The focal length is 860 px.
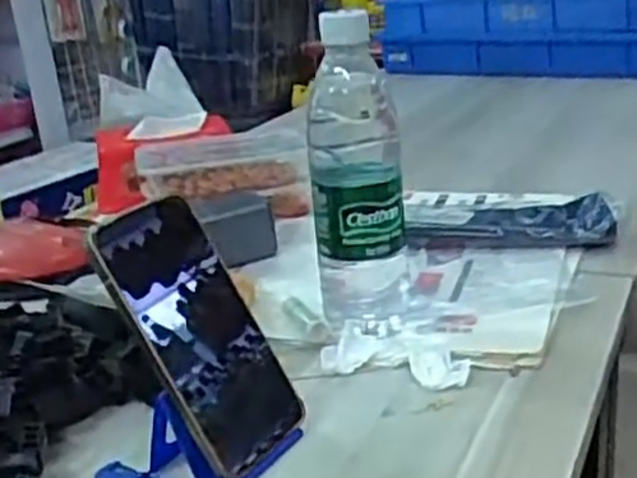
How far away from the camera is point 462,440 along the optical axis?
0.496m

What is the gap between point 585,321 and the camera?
23.45 inches

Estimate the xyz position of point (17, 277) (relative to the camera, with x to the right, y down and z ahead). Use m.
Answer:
(-0.244, 0.032, 0.722)

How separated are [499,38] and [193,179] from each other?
775 millimetres

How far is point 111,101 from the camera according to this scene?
2325 millimetres

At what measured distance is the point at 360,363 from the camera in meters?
0.582

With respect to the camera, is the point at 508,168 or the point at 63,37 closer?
the point at 508,168

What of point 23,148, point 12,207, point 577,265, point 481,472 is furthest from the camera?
point 23,148

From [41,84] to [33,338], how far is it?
6.796 feet

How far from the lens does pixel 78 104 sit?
8.254 feet

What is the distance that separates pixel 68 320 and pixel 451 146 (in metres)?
0.580

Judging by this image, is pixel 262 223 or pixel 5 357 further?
pixel 262 223

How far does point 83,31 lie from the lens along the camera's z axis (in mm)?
2528

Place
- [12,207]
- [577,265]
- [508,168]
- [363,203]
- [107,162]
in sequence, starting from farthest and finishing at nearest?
[12,207], [508,168], [107,162], [577,265], [363,203]

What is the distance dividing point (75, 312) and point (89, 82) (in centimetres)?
203.4

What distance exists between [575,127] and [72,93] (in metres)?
1.719

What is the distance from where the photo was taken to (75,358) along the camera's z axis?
22.67 inches

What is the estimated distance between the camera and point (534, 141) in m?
1.147

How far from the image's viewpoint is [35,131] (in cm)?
262.1

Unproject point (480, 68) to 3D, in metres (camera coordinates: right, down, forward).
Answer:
(0.278, -0.292, 1.454)

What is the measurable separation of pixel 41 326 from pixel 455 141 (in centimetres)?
61.4

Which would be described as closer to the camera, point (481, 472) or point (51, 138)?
point (481, 472)

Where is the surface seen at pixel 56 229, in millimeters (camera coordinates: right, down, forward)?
(-231, -9, 782)
